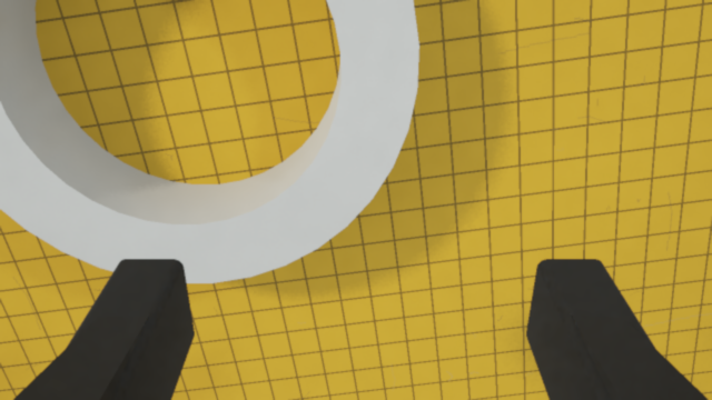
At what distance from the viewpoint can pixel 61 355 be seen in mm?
72

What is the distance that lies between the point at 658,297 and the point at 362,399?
100 mm

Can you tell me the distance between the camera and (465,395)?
205 mm

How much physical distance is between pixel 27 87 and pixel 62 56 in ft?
0.044

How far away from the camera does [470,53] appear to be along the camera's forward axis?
157mm

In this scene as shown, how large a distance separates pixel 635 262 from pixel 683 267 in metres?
0.015

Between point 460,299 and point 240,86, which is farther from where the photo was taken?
point 460,299

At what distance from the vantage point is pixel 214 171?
6.66 inches

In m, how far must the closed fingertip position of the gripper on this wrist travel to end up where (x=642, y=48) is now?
0.110

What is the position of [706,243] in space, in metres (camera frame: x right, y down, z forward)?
(0.105, 0.013, 0.182)

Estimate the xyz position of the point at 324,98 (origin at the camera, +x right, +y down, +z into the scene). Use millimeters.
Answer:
(-8, -27, 161)

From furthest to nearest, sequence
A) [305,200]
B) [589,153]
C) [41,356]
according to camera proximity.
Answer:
[41,356]
[589,153]
[305,200]

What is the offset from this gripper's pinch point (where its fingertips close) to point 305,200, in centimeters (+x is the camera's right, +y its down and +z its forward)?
(-1.3, -1.5, 5.1)

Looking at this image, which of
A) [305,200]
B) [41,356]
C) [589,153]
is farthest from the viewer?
[41,356]

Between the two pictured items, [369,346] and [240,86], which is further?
[369,346]

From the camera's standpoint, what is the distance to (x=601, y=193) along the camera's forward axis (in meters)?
0.175

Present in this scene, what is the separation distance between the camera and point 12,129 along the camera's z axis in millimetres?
138

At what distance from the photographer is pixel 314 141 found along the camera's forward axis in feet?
0.513

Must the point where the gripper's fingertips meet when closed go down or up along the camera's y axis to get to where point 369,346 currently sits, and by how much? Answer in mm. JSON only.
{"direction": "down", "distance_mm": 31}

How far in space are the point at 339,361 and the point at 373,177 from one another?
7.9cm

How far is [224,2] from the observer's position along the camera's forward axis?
150 millimetres

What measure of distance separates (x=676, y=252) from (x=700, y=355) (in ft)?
0.138

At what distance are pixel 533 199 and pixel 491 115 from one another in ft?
0.095

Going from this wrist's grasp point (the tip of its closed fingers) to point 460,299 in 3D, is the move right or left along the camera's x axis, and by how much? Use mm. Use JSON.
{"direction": "right", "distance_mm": 31}

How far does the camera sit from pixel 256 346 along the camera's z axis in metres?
0.195

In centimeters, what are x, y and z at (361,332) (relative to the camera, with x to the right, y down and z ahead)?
(0.2, 4.2, 19.4)

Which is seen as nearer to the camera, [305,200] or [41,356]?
[305,200]
